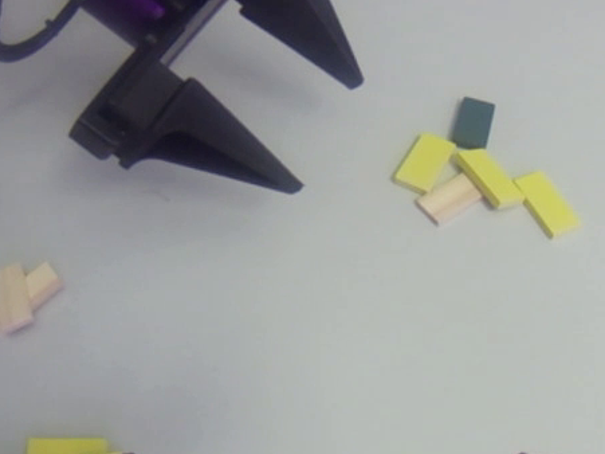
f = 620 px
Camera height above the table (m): 0.266
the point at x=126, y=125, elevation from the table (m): 0.100
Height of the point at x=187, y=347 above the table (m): 0.000
